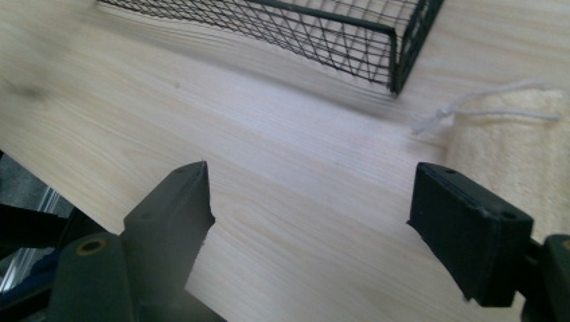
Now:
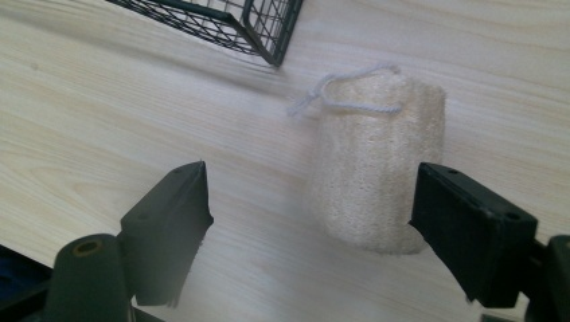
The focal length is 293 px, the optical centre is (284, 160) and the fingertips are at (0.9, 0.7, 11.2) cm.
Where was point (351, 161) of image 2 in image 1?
[501, 166]
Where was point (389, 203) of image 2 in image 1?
[551, 210]
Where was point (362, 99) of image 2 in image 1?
[512, 109]
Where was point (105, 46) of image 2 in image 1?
[238, 72]
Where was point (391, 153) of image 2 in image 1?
[550, 160]
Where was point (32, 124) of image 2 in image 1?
[163, 130]
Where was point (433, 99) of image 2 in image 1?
out of view
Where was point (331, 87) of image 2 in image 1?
[470, 104]
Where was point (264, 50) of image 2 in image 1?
[398, 73]
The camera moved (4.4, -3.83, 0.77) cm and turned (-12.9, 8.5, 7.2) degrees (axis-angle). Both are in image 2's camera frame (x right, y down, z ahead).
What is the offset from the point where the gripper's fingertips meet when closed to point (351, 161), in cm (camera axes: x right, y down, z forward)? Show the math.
Match in image 1: (501, 166)
Lens distortion: small
With the camera's turn undone = (501, 166) rotated by (12.9, -8.5, -7.2) degrees = (440, 78)
Parallax in x = 440 - 351 = 89 px
Pixels from centre = 440 - 284 = 156 px
Depth = (focal length * move right - pixels from centre * move ahead) / parallax = (293 * 4.4 - 156 * 0.77) / 89 = (1289.2 - 120.12) / 89 = 1169.08 / 89 = 13.1 cm
Right of the camera = (x - centre x) * depth / focal length = (351 - 284) * 13.1 / 293 = 3.0 cm
Down from the camera = (y - centre y) * depth / focal length = (161 - 160) * 13.1 / 293 = 0.0 cm
Offset = (right, down, depth) - fingertips = (3.0, 0.0, 13.1) - (0.9, 0.7, 11.2) = (2.1, -0.7, 1.9) cm
Would closing now pinch that exact spot? no
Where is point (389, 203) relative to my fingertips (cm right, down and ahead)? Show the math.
Match in image 1: (551, 210)
Lens distortion: small
With the camera's turn undone = (551, 210) rotated by (12.9, -8.5, -7.2) degrees = (480, 114)
Parallax in x = 480 - 389 = 91 px
Pixels from centre = 480 - 284 = 196 px
Depth = (focal length * move right - pixels from centre * move ahead) / parallax = (293 * 4.4 - 196 * 0.77) / 91 = (1289.2 - 150.92) / 91 = 1138.28 / 91 = 12.5 cm
Right of the camera = (x - centre x) * depth / focal length = (389 - 284) * 12.5 / 293 = 4.5 cm
Down from the camera = (y - centre y) * depth / focal length = (203 - 160) * 12.5 / 293 = 1.8 cm
Offset = (right, down, depth) - fingertips = (4.5, 1.8, 12.5) - (0.9, 0.7, 11.2) = (3.6, 1.1, 1.3) cm
Would closing now pinch that exact spot? maybe
